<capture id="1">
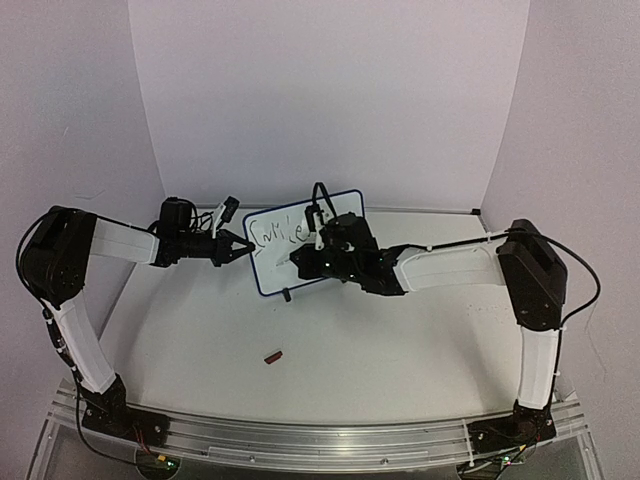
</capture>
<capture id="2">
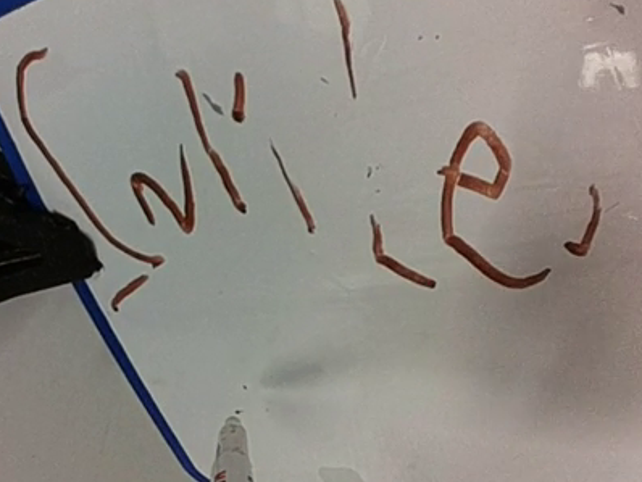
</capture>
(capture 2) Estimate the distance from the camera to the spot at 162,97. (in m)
0.123 metres
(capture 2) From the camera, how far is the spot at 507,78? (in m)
0.102 metres
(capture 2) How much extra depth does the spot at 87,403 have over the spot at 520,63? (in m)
0.194 metres
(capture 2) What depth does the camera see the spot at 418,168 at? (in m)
0.119 metres
